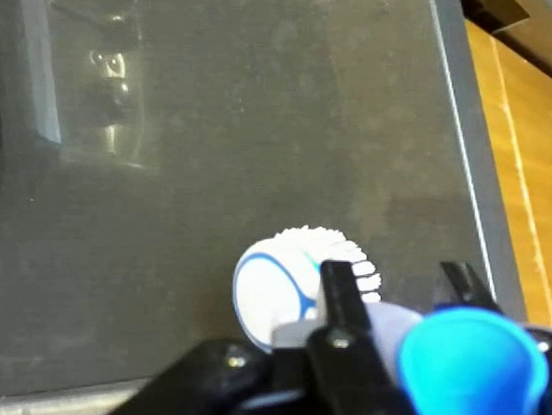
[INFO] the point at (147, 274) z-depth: 40.9 centimeters.
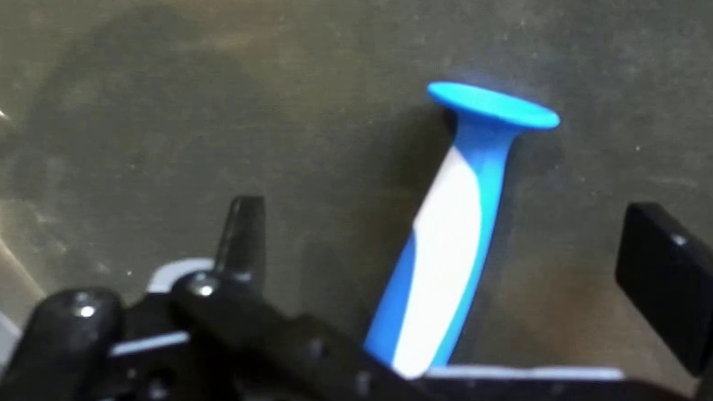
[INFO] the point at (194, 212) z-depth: 19.8 centimeters.
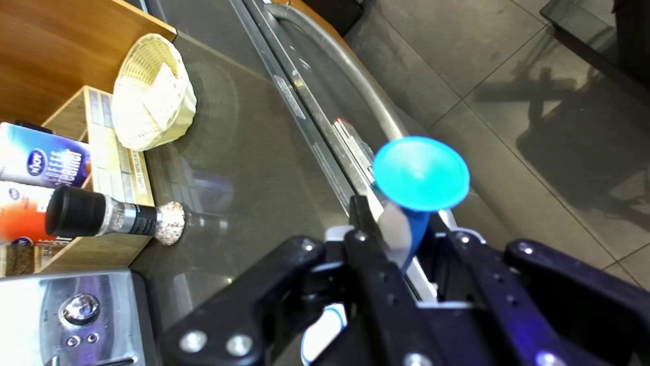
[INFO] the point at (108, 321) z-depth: 43.9 centimeters.
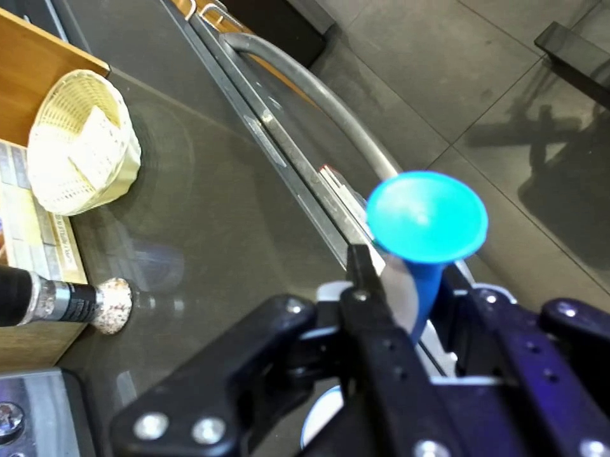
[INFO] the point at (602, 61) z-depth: 101.9 centimeters.
